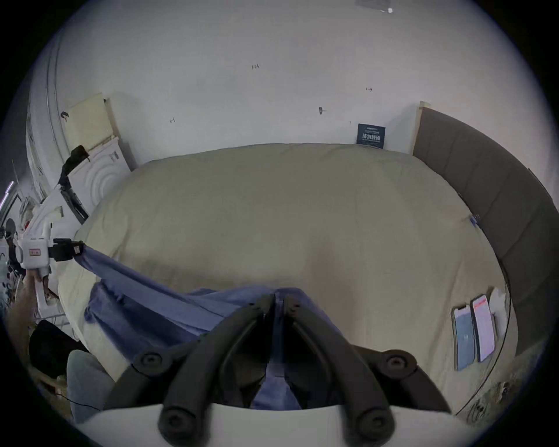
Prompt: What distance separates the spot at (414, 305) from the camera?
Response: 21.9 centimetres

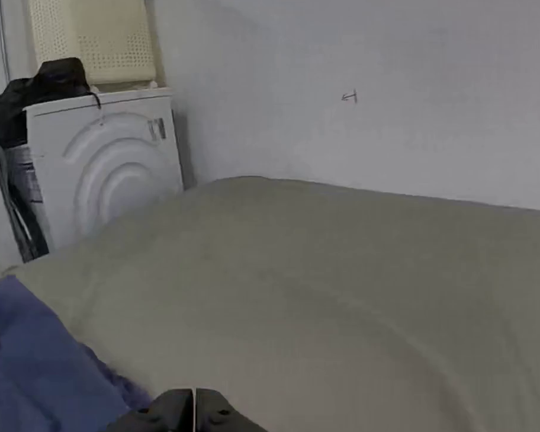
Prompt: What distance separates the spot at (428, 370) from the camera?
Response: 27.6 centimetres

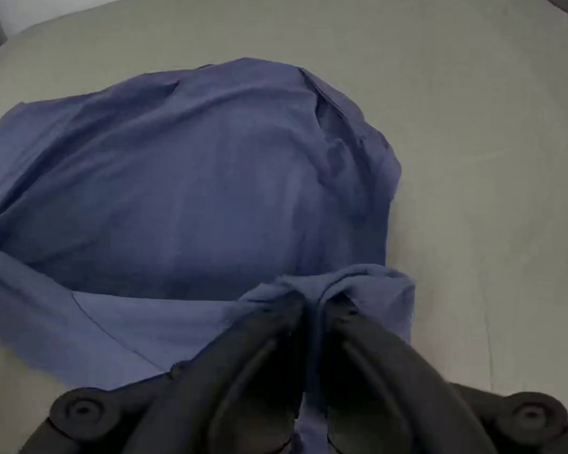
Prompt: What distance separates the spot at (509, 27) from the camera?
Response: 34.9 centimetres

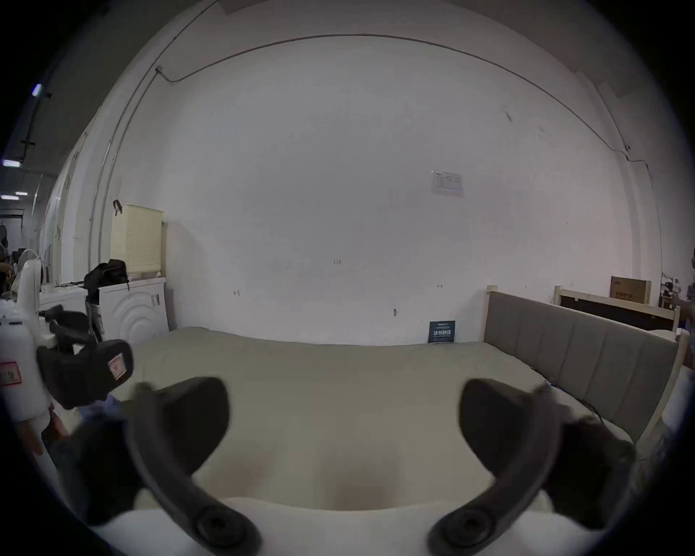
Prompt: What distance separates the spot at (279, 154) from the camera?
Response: 109.5 centimetres

